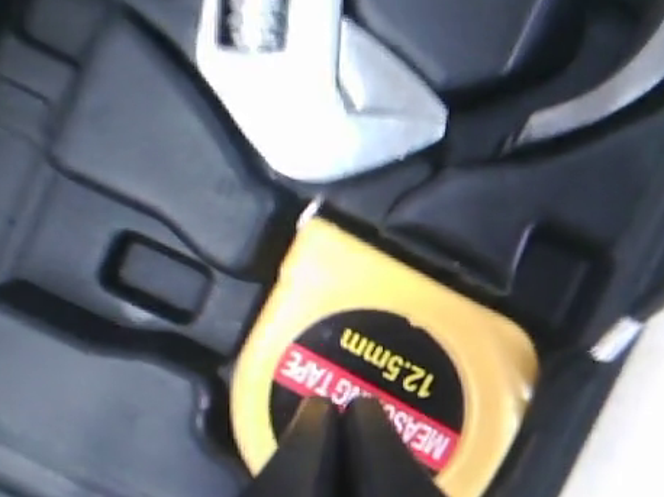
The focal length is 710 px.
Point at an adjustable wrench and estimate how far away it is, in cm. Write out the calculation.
Pixel: (292, 68)
Opposite edges: (226, 110), (357, 26)
Apparent size = sqrt((357 - 226)^2 + (110 - 26)^2) = 156 px
Real size ≈ 3.1 cm
Depth = focal length * real size / apparent size = 710 * 3.1 / 156 = 14.1 cm
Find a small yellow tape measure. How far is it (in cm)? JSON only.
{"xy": [408, 358], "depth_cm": 14.3}
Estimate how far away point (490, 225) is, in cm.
14.5
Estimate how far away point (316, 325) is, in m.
0.144
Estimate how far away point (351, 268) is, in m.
0.143
